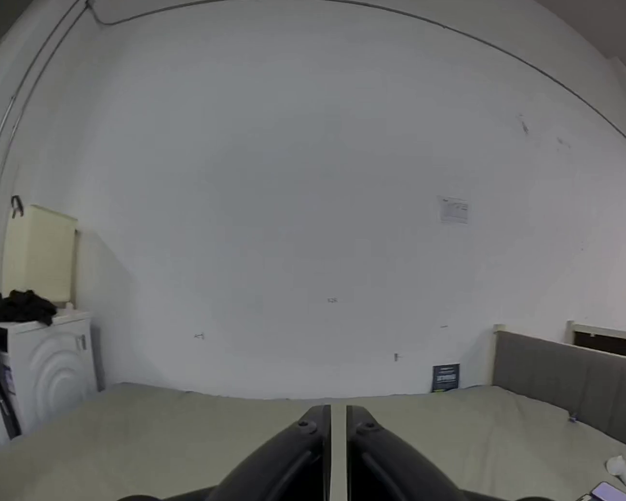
Q: How far away does the spot at (181, 317) sit from the point where this was shot?
A: 4.0 ft
Q: What distance separates the spot at (377, 172) from the spot at (556, 131)?
A: 5.9 ft
Q: The spot at (555, 397) and the spot at (556, 131): how much farther off is the second one?
A: 2.8 ft
Q: Need depth of the spot at (377, 172) from the camera.
A: 4.6 ft
